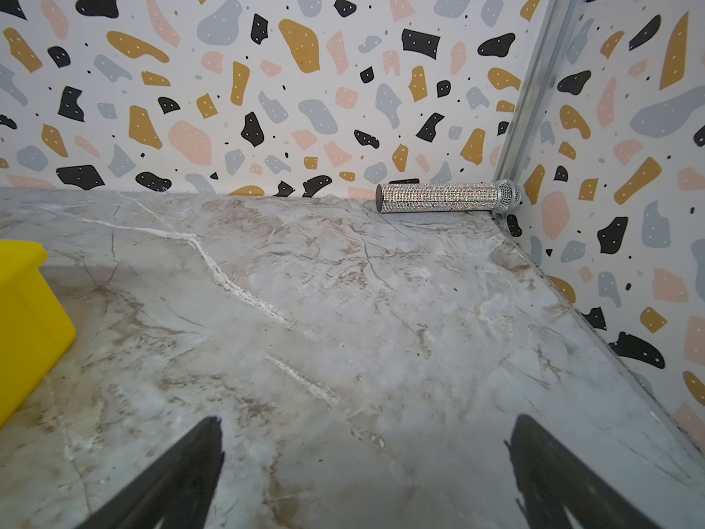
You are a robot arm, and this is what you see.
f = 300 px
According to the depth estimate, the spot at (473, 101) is 17.1 inches from the camera.
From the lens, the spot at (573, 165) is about 14.7 inches away.
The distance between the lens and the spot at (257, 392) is 8.5 inches.
